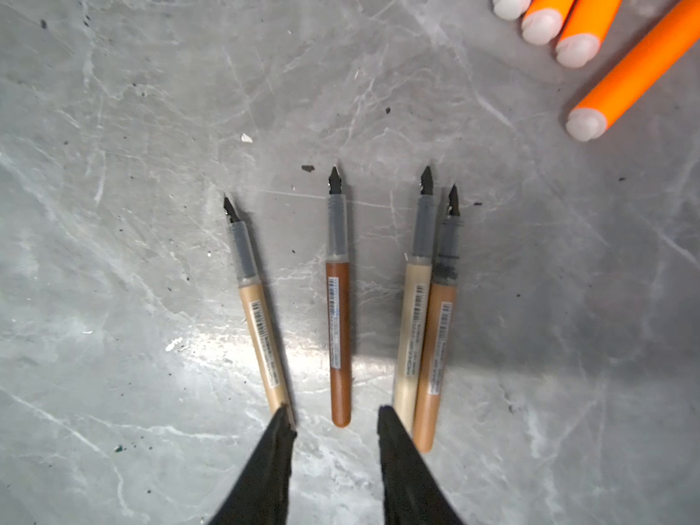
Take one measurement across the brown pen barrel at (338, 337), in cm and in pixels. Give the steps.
Actual span: about 8.2 cm
Endpoints: (337, 262), (341, 427)
Span in the image = sqrt((341 - 337)^2 + (427 - 262)^2) = 165 px
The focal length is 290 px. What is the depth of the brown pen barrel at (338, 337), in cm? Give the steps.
Distance from the camera = focal length * actual span / span in the image = 290 * 8.2 / 165 = 14.4 cm
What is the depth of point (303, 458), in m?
0.161
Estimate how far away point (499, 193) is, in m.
0.141
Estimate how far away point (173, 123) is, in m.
0.156
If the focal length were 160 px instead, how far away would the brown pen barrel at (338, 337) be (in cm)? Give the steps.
Distance from the camera = focal length * actual span / span in the image = 160 * 8.2 / 165 = 8.0 cm
